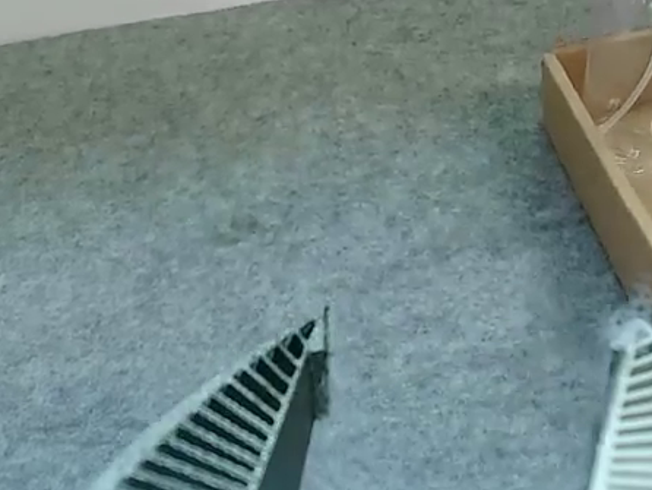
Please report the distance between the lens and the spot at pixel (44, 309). 307 millimetres
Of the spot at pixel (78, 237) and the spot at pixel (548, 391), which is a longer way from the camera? The spot at pixel (78, 237)
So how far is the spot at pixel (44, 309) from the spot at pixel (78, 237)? 42 millimetres
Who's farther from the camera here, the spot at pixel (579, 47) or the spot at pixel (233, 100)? The spot at pixel (233, 100)
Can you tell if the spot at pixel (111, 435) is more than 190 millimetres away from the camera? Yes
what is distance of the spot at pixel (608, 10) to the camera 239 millimetres
